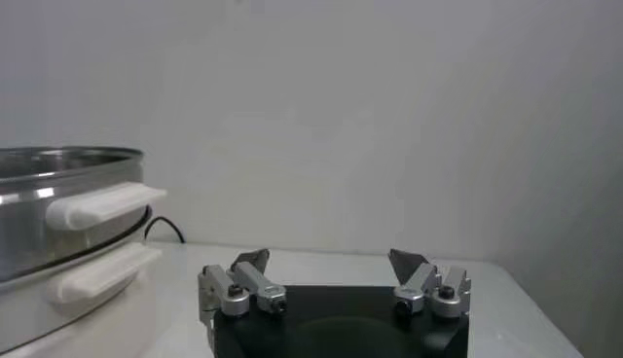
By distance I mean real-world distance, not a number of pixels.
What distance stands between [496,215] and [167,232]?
0.64 m

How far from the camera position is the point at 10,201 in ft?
0.72

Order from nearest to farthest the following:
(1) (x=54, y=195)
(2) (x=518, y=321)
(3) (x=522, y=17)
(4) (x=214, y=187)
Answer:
(1) (x=54, y=195) < (2) (x=518, y=321) < (3) (x=522, y=17) < (4) (x=214, y=187)

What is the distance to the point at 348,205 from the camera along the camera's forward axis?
23.23 inches

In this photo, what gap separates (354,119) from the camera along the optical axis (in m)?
0.56

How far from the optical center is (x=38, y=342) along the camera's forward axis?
24.5cm

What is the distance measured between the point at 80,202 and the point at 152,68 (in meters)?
0.45

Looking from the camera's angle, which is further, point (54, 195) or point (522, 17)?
point (522, 17)

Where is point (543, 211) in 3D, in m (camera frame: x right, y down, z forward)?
(0.385, 0.053, 0.533)

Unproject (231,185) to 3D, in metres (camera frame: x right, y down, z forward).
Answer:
(-0.164, 0.010, 0.623)

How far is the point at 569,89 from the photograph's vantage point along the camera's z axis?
0.49m

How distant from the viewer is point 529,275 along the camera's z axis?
56.0 centimetres

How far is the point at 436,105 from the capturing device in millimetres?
528

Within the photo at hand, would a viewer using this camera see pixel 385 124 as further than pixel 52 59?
No

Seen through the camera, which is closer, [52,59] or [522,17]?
[522,17]

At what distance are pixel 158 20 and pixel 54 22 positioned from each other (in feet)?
0.74

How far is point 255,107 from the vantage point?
58.6cm

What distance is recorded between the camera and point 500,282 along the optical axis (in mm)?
528

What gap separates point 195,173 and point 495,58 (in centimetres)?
56.9

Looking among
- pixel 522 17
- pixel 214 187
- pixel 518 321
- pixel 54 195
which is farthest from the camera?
pixel 214 187

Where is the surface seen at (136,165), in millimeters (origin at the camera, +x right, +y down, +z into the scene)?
(-190, -15, 337)

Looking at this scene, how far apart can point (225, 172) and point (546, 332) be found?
0.56 meters

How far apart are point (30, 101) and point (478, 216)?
92.4cm
